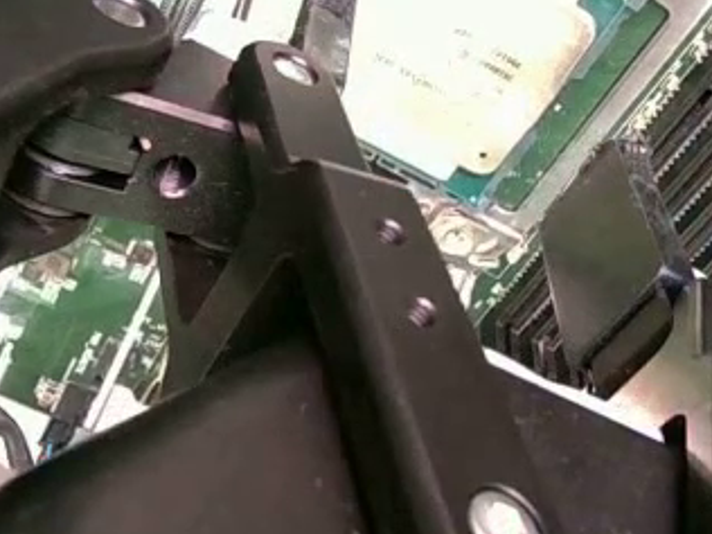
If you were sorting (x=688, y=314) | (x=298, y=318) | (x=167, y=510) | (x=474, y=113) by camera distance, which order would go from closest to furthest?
(x=167, y=510), (x=298, y=318), (x=688, y=314), (x=474, y=113)

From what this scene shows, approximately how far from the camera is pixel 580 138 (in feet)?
0.596

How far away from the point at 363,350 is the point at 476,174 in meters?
0.113

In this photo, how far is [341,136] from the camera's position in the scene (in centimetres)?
10.9

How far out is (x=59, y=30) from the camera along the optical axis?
9.8 cm

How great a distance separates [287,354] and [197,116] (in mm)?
40

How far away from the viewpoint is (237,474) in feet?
0.220

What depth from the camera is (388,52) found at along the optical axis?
0.548 feet

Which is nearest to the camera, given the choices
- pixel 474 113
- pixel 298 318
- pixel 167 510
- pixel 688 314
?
pixel 167 510

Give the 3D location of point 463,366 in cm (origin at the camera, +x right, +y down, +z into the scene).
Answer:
(1.0, 0.9, 8.0)

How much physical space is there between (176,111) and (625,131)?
0.348ft

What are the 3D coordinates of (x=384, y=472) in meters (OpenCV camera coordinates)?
(0.002, 0.016, 0.069)

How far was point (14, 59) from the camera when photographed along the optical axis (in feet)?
0.296

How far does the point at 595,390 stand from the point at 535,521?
0.063 m

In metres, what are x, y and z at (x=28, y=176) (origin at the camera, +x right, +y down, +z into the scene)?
(-0.036, -0.010, 0.101)

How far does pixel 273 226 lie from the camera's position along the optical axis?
9.9 cm

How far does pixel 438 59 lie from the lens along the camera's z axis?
167 mm

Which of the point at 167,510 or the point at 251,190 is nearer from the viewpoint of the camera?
the point at 167,510

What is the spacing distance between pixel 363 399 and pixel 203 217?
0.046 m

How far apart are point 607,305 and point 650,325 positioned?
1.1cm

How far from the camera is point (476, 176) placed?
0.184 m

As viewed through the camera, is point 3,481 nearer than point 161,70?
Yes

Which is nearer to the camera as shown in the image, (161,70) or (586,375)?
(161,70)
